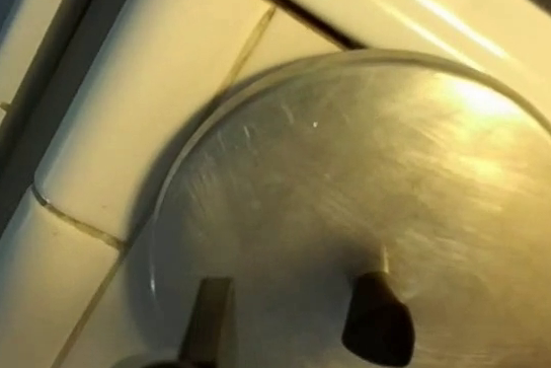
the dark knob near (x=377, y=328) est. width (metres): 0.020
